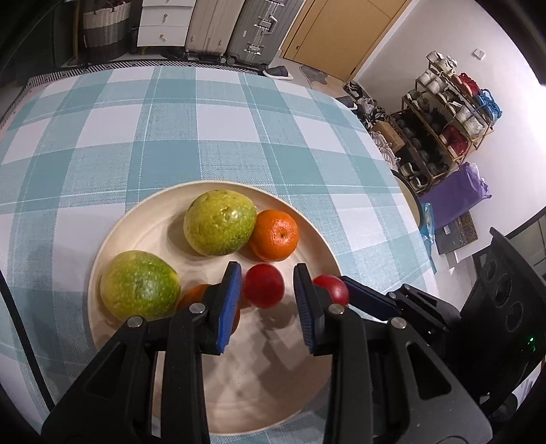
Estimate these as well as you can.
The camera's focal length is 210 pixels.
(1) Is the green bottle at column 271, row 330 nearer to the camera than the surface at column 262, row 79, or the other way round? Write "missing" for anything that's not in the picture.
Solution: missing
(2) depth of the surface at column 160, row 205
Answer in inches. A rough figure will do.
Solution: Roughly 6in.
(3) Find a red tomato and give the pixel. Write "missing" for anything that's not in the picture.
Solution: column 263, row 286
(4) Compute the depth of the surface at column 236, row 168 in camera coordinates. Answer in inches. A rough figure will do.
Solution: Approximately 8in.
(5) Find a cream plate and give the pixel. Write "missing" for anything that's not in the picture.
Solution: column 143, row 232
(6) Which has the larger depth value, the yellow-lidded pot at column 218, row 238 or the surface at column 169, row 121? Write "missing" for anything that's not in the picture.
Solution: missing
